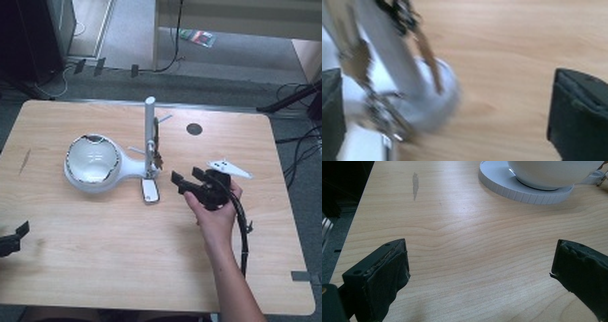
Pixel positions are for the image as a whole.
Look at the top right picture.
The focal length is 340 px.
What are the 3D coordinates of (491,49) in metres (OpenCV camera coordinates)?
(0.019, -0.023, 0.260)

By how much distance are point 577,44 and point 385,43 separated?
130 millimetres

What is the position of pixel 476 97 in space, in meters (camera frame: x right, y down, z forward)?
(0.007, 0.011, 0.232)

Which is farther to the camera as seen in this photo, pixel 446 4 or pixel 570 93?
pixel 446 4

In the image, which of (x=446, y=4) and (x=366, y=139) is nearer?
(x=366, y=139)

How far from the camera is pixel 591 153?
0.084 meters

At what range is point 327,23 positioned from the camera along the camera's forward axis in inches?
5.70

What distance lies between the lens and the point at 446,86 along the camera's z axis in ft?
0.740

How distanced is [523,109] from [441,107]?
0.165 feet

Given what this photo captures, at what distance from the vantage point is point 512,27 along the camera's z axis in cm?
27.1

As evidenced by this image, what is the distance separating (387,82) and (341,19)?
0.101m

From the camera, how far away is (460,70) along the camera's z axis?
253mm

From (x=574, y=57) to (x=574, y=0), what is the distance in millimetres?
62

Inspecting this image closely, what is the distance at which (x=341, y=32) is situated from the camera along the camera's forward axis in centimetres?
14.8

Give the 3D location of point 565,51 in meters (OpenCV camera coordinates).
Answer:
(0.067, -0.020, 0.240)

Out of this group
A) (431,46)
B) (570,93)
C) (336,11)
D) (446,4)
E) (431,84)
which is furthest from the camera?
(446,4)

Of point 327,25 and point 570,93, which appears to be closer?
point 570,93

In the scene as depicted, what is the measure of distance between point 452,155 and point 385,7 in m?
0.095

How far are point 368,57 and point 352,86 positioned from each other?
0.094 metres

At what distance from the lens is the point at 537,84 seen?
8.95 inches

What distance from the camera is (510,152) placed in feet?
0.652

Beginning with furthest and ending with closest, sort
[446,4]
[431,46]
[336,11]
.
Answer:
1. [446,4]
2. [431,46]
3. [336,11]

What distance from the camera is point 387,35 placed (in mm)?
190
